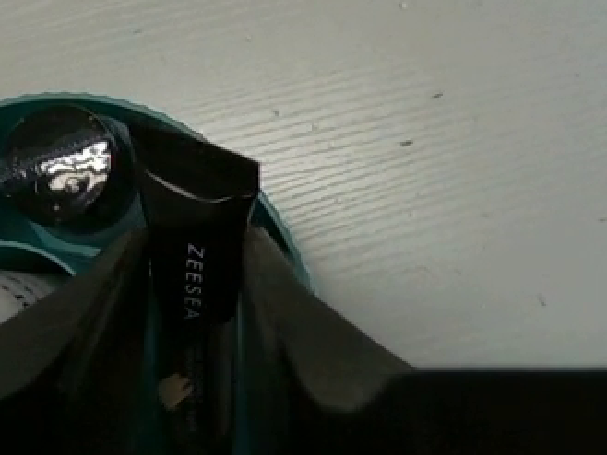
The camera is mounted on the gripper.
**Question:** What is the Euclidean distance between the point near <194, 321> and pixel <524, 420>? In m, please.
**Answer:** 0.108

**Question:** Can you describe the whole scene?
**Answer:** A gripper's dark fingers reach around a black item with brand lettering, at a teal container on the left. A shiny black round object and part of a whitish item with dark markings are also in the container. The rest of the view is a pale, grained surface with a few small dark marks.

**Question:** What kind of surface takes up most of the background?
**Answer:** A pale, wood-grained surface

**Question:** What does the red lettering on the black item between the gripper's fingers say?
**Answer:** The lettering is white rather than red, and it reads "ZEESEA".

**Question:** Is the point near <63, 164> nearer to the camera than pixel <556, 50>, or the other way round?
**Answer:** point near <63, 164>

